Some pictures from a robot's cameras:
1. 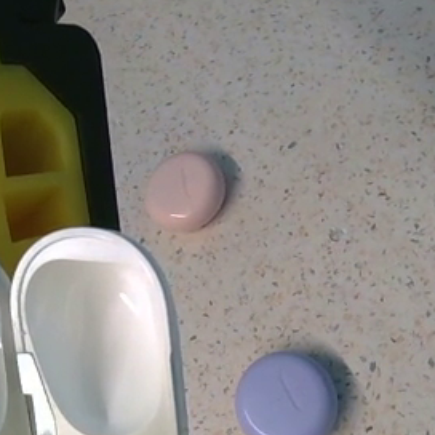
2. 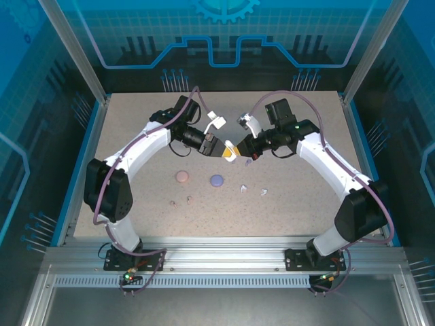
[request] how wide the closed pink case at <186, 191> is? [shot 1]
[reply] 5 centimeters
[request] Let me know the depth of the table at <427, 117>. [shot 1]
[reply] 33 centimeters
